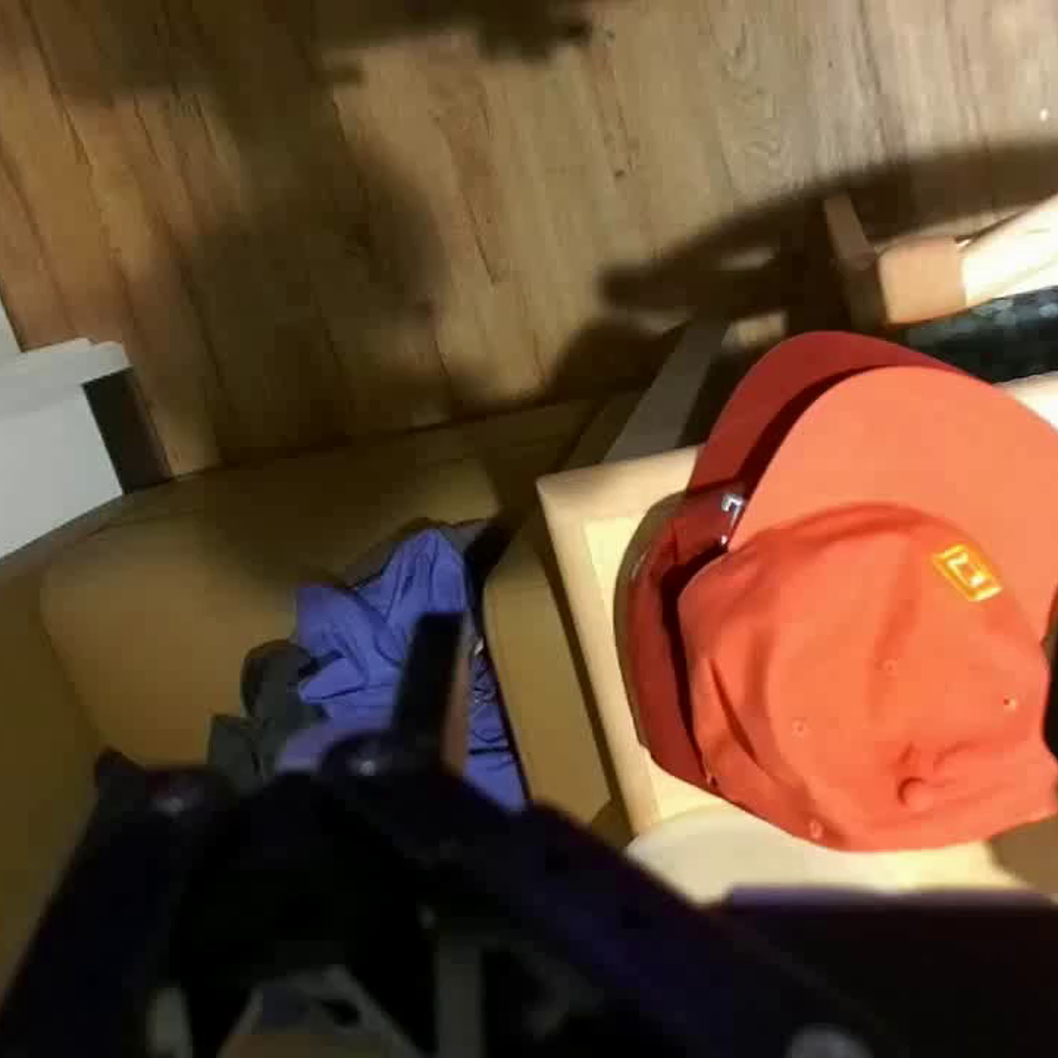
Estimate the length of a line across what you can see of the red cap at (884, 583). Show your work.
Actual span ≈ 23.0 cm
Opposite edges: (846, 847), (915, 370)
Apparent span = sqrt((915 - 846)^2 + (847 - 370)^2) = 482 px
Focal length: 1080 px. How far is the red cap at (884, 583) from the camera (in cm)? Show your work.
Depth = focal length * actual span / apparent span = 1080 * 23.0 / 482 = 51.5 cm
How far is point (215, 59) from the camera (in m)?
1.331
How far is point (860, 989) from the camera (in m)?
0.084
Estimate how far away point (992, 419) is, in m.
0.531
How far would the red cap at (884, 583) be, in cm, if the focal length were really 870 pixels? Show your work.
Depth = focal length * actual span / apparent span = 870 * 23.0 / 482 = 41.5 cm
